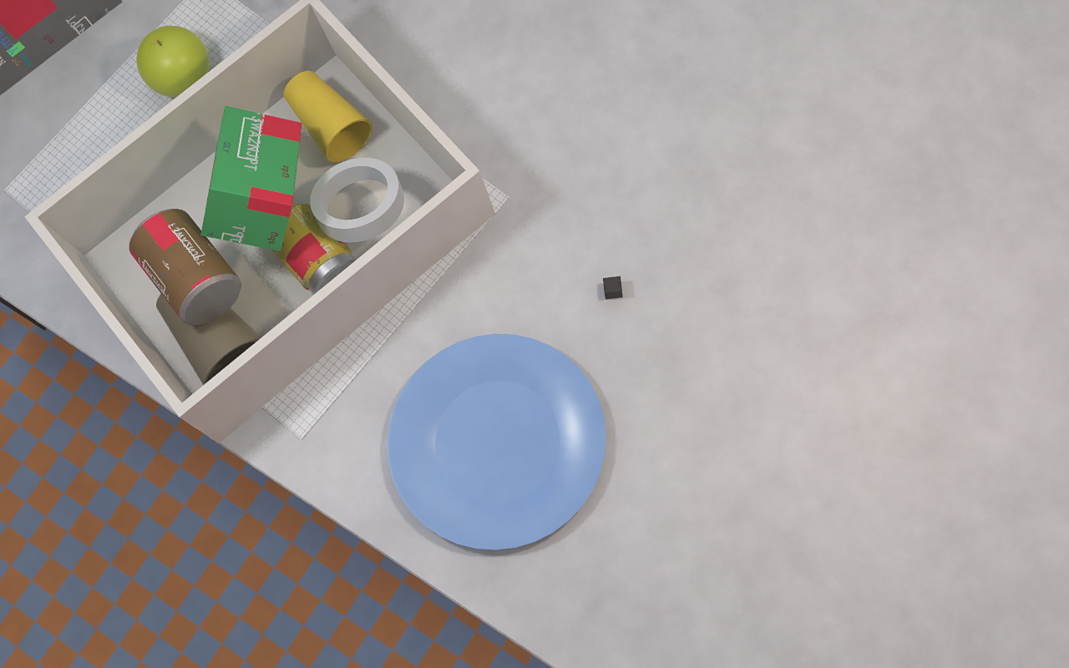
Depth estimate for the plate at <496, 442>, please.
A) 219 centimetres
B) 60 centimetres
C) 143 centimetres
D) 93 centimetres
C

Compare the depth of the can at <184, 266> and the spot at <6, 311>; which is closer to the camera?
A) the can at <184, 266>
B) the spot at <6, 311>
A

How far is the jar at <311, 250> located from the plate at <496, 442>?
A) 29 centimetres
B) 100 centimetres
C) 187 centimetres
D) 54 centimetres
A

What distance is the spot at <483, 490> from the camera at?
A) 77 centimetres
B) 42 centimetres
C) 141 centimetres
C

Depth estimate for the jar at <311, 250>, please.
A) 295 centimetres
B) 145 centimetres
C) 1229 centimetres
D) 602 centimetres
B

